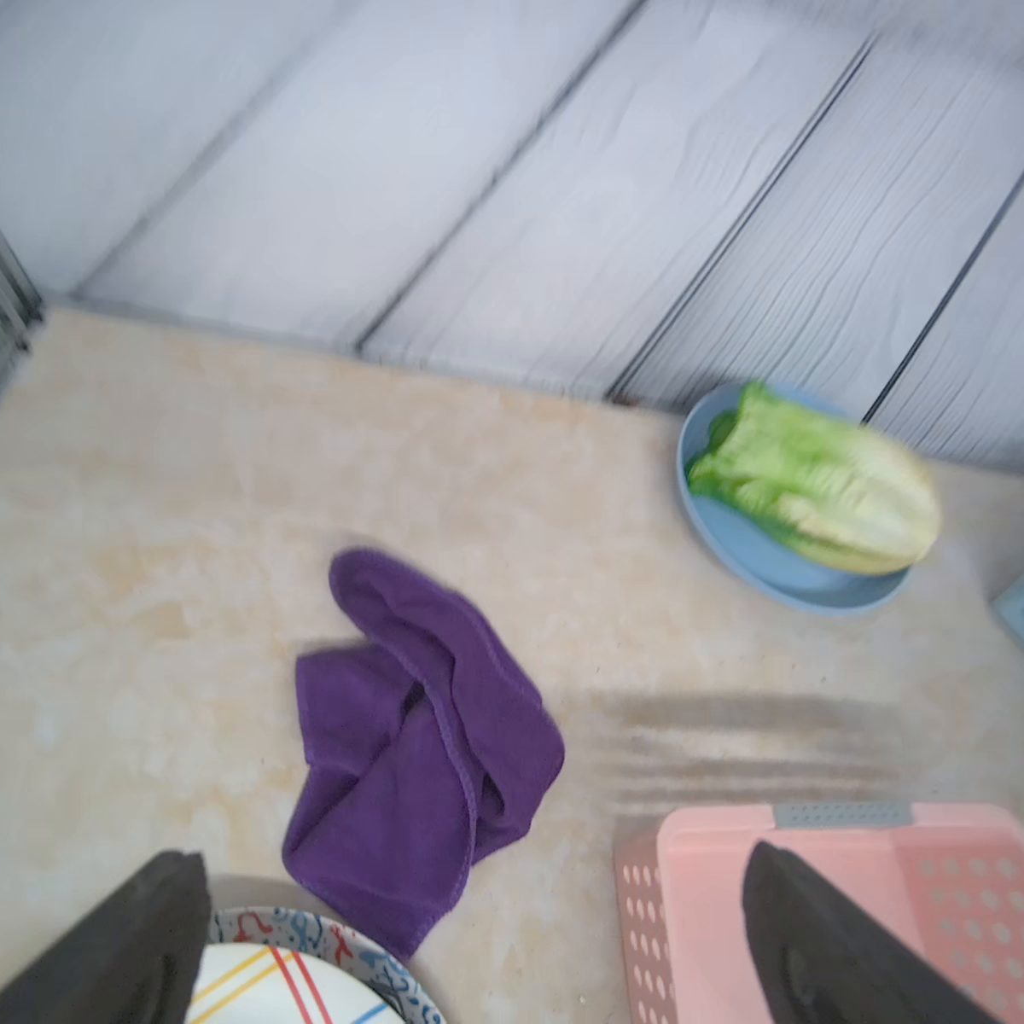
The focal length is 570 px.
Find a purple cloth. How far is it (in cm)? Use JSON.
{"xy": [428, 730], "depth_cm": 33.2}
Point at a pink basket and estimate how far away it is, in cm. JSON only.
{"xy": [934, 865], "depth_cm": 33.0}
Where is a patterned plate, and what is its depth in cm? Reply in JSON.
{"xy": [275, 926], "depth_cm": 29.4}
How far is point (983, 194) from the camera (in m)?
0.351
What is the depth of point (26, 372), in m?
0.416
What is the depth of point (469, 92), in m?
0.307
